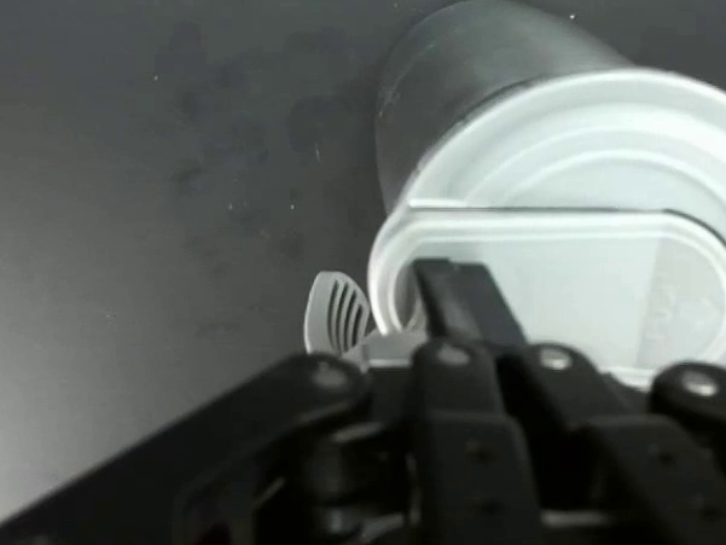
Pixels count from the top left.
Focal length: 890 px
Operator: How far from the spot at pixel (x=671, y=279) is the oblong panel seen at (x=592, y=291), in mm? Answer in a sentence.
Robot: The estimated distance from the spot at pixel (x=671, y=279) to the oblong panel seen at (x=592, y=291) is 16 mm.
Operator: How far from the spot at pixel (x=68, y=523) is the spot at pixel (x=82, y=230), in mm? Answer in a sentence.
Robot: The estimated distance from the spot at pixel (x=68, y=523) to the spot at pixel (x=82, y=230) is 361 mm.
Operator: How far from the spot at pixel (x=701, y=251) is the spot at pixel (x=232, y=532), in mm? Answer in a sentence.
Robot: The estimated distance from the spot at pixel (x=701, y=251) to the spot at pixel (x=232, y=532) is 123 mm.
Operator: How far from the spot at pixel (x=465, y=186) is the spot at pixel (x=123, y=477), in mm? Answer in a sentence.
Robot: The estimated distance from the spot at pixel (x=465, y=186) to the spot at pixel (x=123, y=477) is 104 mm.
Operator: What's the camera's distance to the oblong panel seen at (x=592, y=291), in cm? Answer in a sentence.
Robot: In camera coordinates, the oblong panel seen at (x=592, y=291) has a depth of 18.9 cm.
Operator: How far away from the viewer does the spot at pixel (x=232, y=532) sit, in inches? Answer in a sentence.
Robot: Looking through the camera, the spot at pixel (x=232, y=532) is about 4.1 in away.
